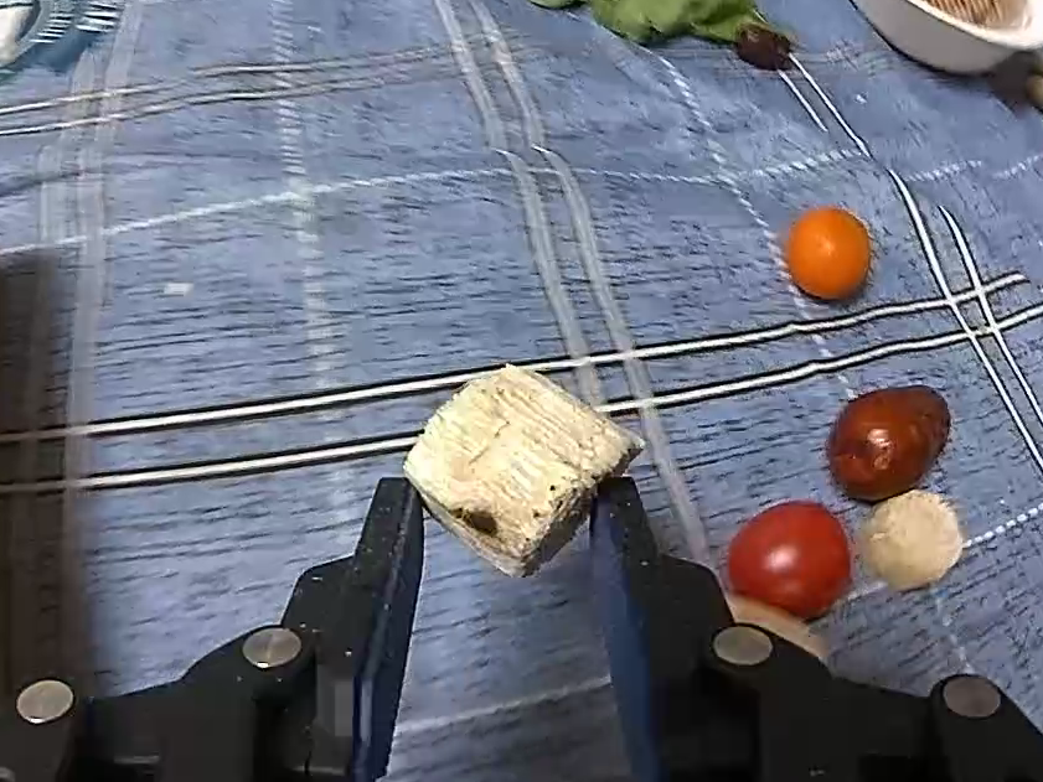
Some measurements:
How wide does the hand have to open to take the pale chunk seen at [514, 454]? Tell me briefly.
Close to 2.7 centimetres.

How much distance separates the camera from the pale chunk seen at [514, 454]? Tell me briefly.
It's about 11.1 centimetres away.

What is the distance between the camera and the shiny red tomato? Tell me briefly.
Approximately 16.3 centimetres.

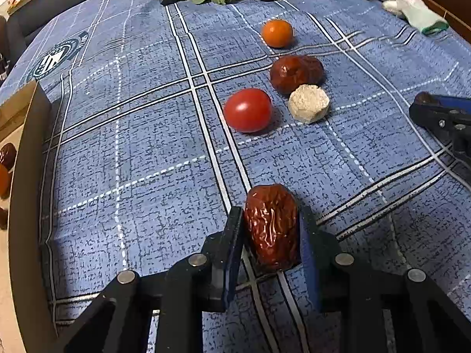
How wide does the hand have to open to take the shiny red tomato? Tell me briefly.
Close to 3.1 centimetres.

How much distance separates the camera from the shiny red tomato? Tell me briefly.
It's about 14.9 centimetres away.

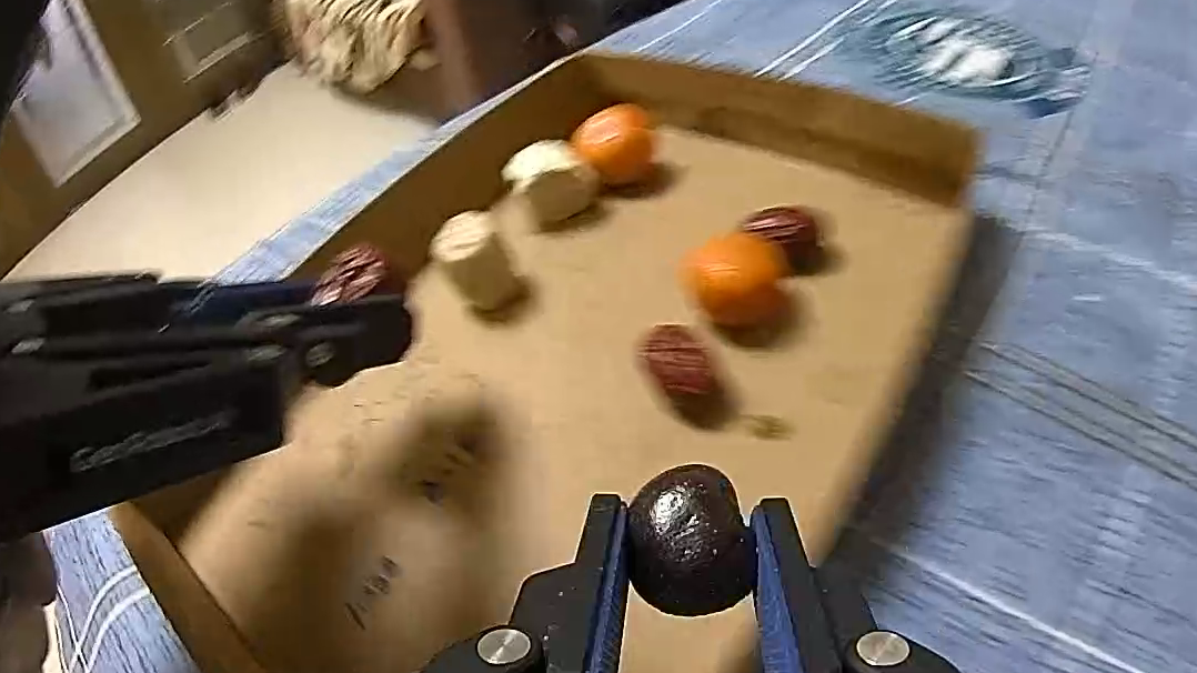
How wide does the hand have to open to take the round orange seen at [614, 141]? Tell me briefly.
Close to 3.3 centimetres.

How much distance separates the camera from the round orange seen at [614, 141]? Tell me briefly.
It's about 27.9 centimetres away.

